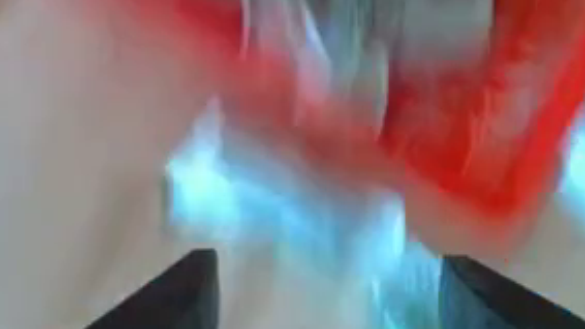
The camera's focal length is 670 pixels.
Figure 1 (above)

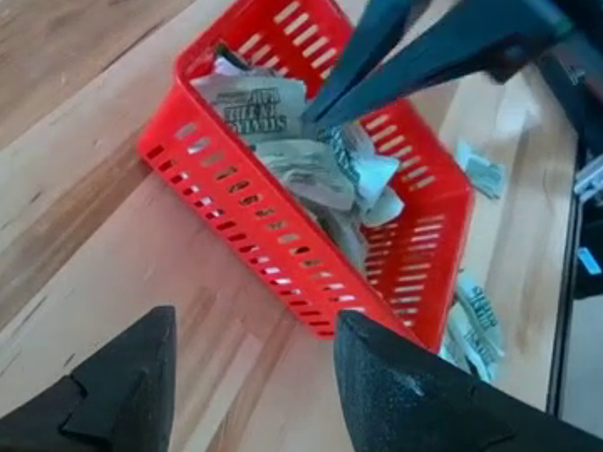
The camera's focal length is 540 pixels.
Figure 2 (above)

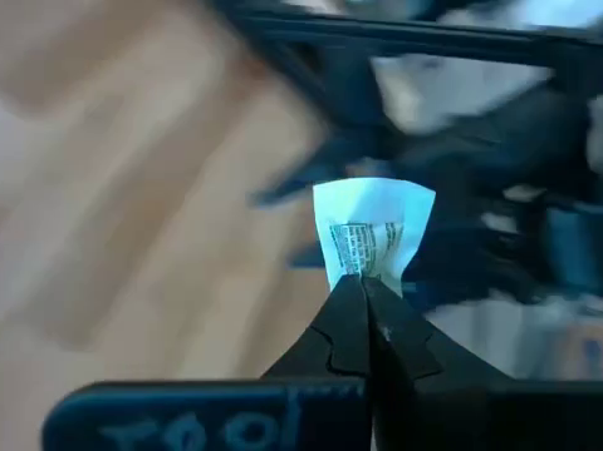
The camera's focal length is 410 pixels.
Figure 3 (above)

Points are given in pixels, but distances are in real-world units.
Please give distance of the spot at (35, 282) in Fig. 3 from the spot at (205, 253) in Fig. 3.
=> approx. 9.9 cm
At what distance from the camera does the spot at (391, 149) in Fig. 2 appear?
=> approx. 29.2 cm
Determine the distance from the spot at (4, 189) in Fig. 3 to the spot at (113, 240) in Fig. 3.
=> approx. 6.1 cm
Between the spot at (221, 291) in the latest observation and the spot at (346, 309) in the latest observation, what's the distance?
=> approx. 21.3 cm
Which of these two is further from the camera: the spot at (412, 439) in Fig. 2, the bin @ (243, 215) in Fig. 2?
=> the bin @ (243, 215) in Fig. 2
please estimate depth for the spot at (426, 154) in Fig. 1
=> approx. 17.5 cm
